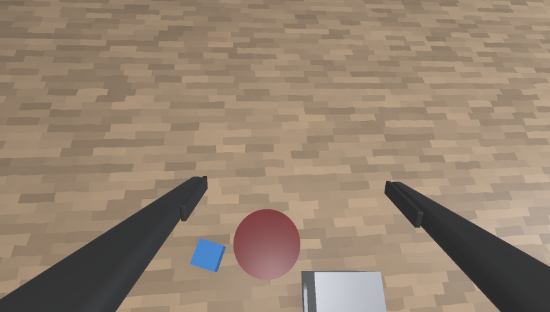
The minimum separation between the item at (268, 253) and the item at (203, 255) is 1.0 cm.
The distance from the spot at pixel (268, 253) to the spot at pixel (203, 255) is 8.4 cm.
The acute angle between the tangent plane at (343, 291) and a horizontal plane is 0°.
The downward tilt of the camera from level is 66°.
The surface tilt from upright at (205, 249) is 90°.
